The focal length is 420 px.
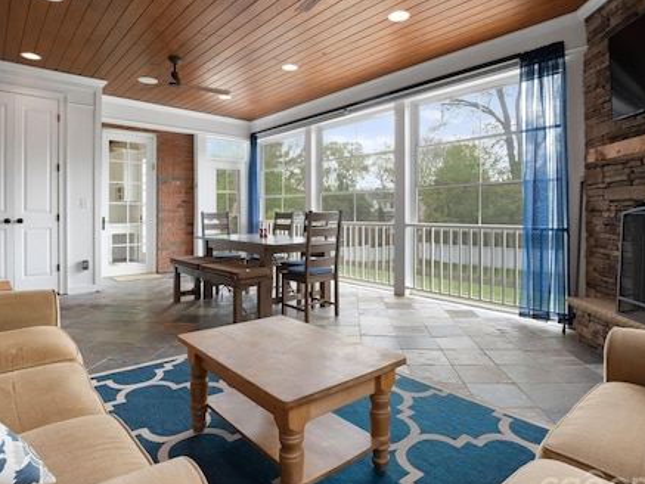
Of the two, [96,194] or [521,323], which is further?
[96,194]

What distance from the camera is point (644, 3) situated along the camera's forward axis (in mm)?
2580

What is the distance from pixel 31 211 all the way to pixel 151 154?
217 centimetres

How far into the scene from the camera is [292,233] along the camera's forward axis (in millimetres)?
5109

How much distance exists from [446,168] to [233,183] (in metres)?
3.97

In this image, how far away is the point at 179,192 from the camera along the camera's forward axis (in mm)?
6784

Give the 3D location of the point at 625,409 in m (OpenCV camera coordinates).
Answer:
(0.91, 0.50, 1.27)

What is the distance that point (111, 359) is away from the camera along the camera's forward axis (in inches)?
115

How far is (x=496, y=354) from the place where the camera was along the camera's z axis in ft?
9.71

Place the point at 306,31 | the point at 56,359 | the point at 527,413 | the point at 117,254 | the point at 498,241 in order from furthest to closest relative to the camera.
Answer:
the point at 117,254
the point at 498,241
the point at 306,31
the point at 527,413
the point at 56,359

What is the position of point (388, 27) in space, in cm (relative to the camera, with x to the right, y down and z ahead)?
(57, -185, 344)

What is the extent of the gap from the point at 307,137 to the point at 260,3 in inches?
127

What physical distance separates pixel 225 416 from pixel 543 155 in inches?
126

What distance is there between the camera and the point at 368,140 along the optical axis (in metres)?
5.52

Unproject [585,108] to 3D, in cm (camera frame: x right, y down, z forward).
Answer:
(214, -109, 328)

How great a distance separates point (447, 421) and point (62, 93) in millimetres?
5239

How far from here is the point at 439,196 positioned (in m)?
4.71

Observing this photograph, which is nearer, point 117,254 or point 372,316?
point 372,316

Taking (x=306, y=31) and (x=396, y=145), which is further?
(x=396, y=145)

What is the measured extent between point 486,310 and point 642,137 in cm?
214

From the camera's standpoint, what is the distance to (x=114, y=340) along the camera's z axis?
332cm

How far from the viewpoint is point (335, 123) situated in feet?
19.2

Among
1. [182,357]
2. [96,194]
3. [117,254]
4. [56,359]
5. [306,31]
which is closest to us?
[56,359]
